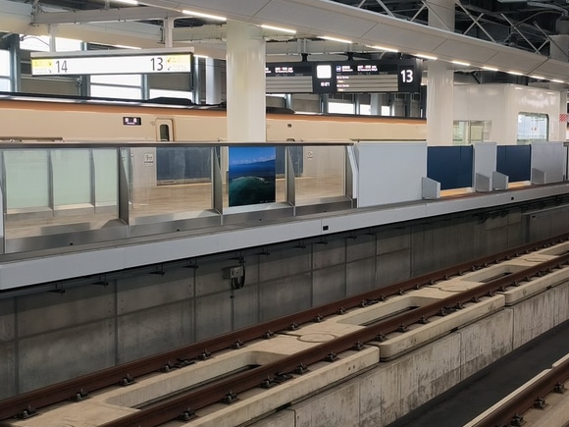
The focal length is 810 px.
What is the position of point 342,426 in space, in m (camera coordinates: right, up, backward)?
(0.59, -2.13, -8.12)

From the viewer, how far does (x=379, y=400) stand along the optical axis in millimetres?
8634

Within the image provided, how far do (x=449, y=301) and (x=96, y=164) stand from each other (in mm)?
4860

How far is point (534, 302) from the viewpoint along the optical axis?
11519 millimetres

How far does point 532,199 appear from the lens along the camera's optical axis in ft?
59.7

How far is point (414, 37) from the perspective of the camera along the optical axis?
18.6 metres

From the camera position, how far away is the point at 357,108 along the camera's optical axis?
154 feet

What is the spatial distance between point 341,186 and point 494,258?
356 cm

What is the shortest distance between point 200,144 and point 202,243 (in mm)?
1369

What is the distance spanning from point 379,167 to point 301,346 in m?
5.58

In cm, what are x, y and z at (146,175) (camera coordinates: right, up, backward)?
(-165, 47, -1018)

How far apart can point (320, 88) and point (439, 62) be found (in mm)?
5238

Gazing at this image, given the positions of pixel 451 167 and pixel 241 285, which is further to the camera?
pixel 451 167

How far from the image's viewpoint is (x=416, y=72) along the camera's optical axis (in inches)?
990

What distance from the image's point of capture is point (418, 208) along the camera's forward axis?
14.2 meters

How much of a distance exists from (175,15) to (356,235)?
20.8 ft

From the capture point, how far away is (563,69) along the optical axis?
26479mm

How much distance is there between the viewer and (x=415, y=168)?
1493 centimetres

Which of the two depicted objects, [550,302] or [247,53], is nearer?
[550,302]

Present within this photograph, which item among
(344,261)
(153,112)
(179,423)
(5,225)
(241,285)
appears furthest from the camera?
(153,112)

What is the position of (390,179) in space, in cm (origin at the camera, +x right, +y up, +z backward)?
(189, 61, -1423)

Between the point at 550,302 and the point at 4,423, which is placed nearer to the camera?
the point at 4,423

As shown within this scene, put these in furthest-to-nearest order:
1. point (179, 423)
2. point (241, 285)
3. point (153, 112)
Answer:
point (153, 112), point (241, 285), point (179, 423)
